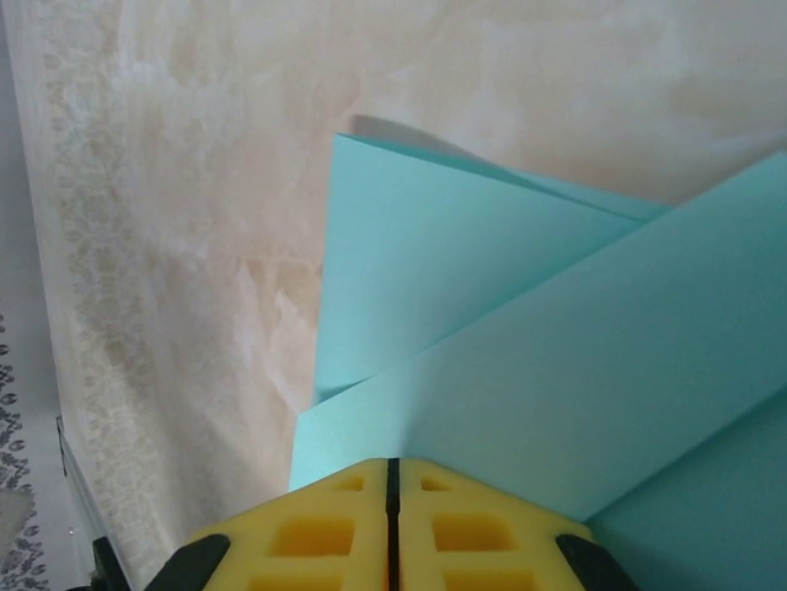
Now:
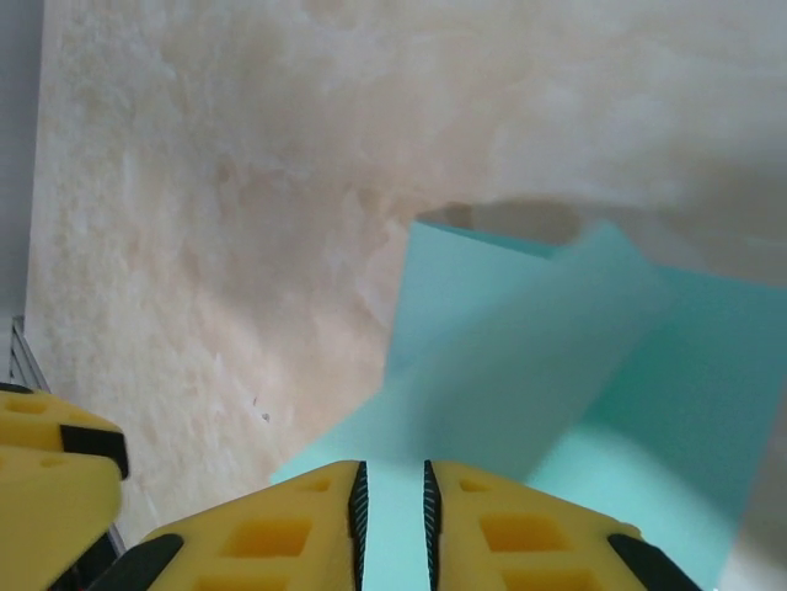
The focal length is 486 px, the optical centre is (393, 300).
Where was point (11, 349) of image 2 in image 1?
[60, 448]
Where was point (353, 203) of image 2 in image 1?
[246, 279]
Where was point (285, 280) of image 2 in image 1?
[214, 370]
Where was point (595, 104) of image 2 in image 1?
[432, 113]
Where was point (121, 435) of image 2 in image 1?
moved
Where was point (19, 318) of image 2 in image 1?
[59, 417]
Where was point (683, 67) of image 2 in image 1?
[515, 38]
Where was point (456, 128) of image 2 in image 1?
[310, 176]
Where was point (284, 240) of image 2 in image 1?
[205, 327]
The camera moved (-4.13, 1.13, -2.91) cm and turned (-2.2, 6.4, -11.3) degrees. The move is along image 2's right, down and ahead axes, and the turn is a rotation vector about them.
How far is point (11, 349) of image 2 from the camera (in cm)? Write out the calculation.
In image 1: (60, 448)
Lens distortion: small
With the camera's turn undone = (60, 448) rotated by (2.2, -6.4, 11.3) degrees = (-47, 362)
Disparity in x = -47 - 11 = -58 px
Pixels from centre = -47 - 393 = -440 px
Depth = (focal length · move right - pixels from centre · move ahead) / disparity = (486 · (-4.13) - (-440) · (-2.91)) / (-58) = (-2007.18 - 1280.4) / (-58) = -3287.58 / (-58) = 56.7 cm
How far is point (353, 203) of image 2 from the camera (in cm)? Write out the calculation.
In image 1: (246, 279)
Lens distortion: small
With the camera's turn undone = (246, 279) rotated by (2.2, -6.4, 11.3) degrees = (193, 224)
Disparity in x = 193 - 353 = -160 px
Pixels from centre = 193 - 393 = -200 px
Depth = (focal length · move right - pixels from centre · move ahead) / disparity = (486 · (-4.13) - (-200) · (-2.91)) / (-160) = (-2007.18 - 582) / (-160) = -2589.18 / (-160) = 16.2 cm
